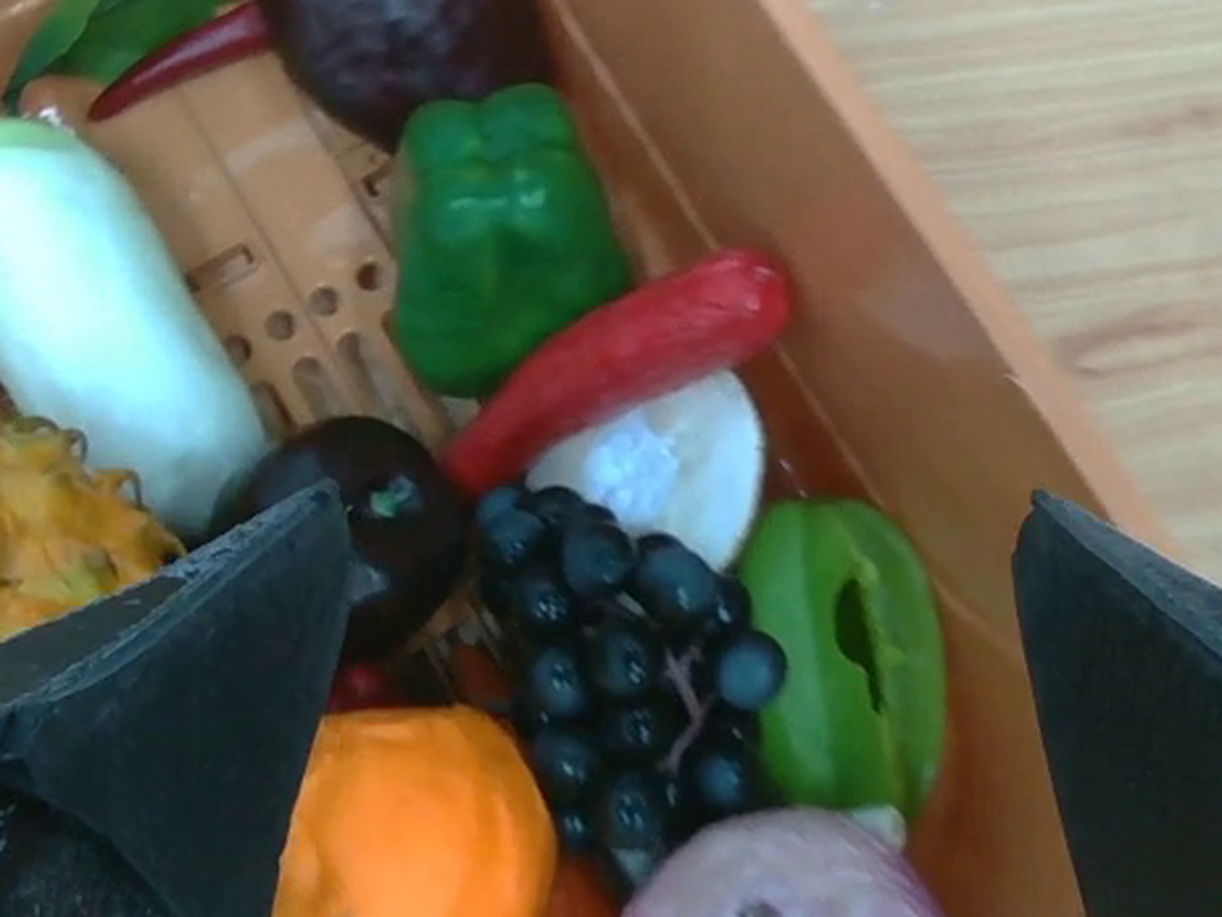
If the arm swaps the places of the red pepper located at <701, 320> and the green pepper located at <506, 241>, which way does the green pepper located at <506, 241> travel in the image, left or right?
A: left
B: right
B: right
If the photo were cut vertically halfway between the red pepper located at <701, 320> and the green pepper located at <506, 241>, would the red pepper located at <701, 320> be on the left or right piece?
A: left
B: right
B: right
